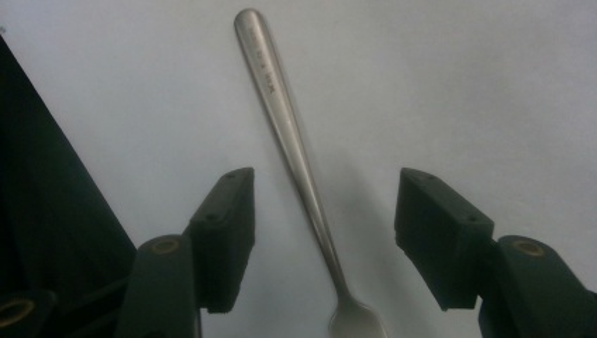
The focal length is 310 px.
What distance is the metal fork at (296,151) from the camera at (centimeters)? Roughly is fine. Roughly 13 centimeters from the viewpoint.
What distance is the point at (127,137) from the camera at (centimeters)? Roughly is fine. Roughly 14 centimeters from the viewpoint.
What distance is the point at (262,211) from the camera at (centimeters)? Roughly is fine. Roughly 13 centimeters from the viewpoint.
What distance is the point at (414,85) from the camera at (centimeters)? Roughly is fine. Roughly 13 centimeters from the viewpoint.
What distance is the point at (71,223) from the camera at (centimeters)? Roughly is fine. Roughly 14 centimeters from the viewpoint.
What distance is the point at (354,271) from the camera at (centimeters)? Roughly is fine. Roughly 13 centimeters from the viewpoint.
